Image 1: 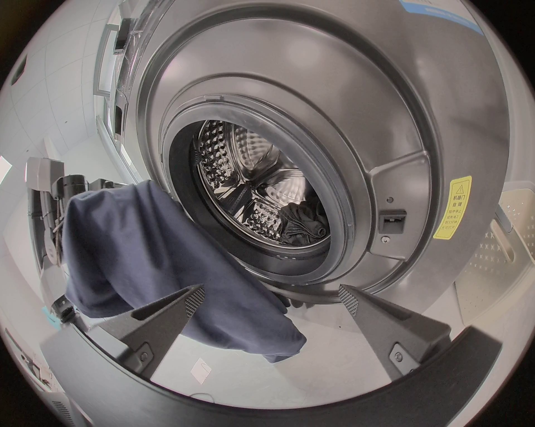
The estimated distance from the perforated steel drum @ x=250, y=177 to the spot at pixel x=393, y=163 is 500mm.
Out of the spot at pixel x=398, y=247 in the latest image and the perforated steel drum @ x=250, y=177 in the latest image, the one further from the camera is the perforated steel drum @ x=250, y=177 in the latest image.
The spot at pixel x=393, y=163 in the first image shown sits 71mm from the camera.
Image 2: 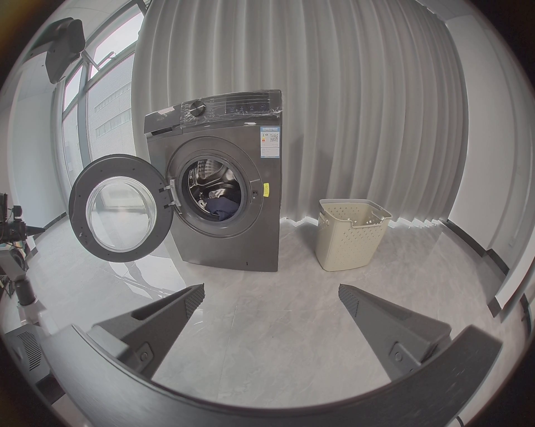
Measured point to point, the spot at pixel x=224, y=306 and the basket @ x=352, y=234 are 686mm apart.
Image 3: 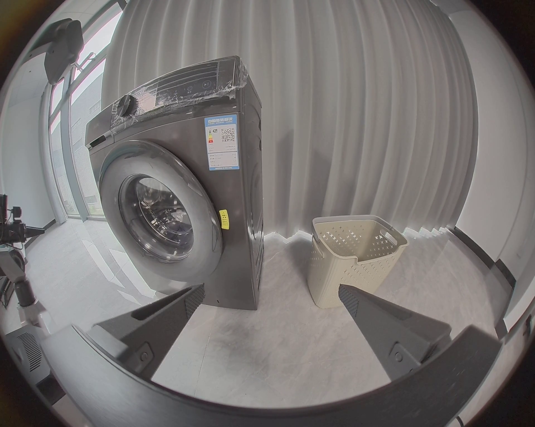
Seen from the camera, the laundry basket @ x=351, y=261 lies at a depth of 400mm.
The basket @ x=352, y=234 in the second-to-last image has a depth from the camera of 623mm.
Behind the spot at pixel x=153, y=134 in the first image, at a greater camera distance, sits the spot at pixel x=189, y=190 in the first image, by 100mm.
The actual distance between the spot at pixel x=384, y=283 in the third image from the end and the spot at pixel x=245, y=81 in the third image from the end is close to 248mm.
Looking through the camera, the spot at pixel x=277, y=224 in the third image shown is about 1028mm away.
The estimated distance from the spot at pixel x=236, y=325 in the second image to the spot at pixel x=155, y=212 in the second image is 588mm.
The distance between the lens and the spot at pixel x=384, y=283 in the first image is 136mm.
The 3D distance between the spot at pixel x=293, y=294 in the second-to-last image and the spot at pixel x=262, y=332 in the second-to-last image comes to 237mm.
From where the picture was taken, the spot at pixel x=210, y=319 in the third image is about 516mm away.
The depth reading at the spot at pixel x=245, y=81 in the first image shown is 81mm.
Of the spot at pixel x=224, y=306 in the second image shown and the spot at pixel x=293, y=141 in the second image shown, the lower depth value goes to the spot at pixel x=224, y=306 in the second image shown.
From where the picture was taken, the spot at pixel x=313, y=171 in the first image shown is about 101mm away.
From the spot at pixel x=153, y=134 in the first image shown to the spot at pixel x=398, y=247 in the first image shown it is 343mm.
